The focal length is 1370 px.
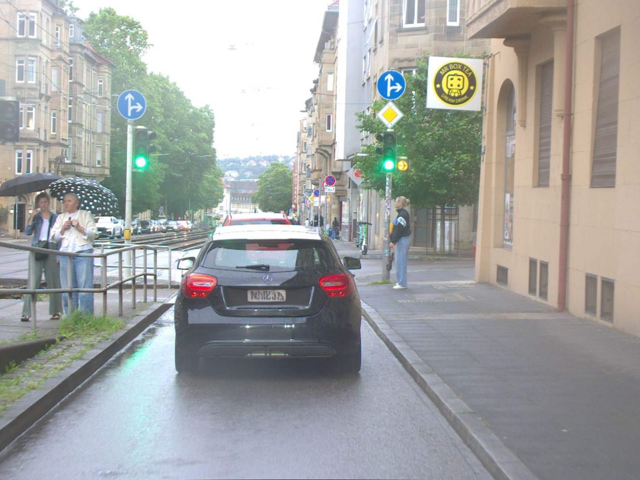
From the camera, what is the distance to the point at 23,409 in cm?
996

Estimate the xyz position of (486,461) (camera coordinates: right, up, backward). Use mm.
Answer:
(1033, -1371, -8554)

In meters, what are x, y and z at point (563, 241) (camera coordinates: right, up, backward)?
(3.64, -0.02, -20.57)

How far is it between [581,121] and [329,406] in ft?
29.0

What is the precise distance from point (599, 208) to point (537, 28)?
4356mm

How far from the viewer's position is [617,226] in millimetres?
17228

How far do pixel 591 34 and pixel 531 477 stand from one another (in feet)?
41.1

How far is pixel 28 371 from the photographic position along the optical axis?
1165 centimetres

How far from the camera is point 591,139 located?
61.9ft

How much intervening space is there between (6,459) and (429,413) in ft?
11.4

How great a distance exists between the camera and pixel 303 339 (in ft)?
40.4

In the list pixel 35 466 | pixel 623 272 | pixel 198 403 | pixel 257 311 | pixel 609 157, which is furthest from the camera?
pixel 609 157

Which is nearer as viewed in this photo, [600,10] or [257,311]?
[257,311]

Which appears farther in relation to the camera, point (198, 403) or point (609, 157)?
point (609, 157)

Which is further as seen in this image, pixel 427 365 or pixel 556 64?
pixel 556 64

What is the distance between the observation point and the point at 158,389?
12130 mm

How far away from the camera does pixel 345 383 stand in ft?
41.2

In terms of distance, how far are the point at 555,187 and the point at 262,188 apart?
10521mm

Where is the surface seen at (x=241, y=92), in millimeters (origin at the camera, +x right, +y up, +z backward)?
(-1577, 2931, -27365)

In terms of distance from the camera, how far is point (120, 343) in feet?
48.8

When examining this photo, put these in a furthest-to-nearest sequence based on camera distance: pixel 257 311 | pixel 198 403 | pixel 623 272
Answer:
pixel 623 272
pixel 257 311
pixel 198 403

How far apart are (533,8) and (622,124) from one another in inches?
109

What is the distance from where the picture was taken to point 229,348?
40.2 ft
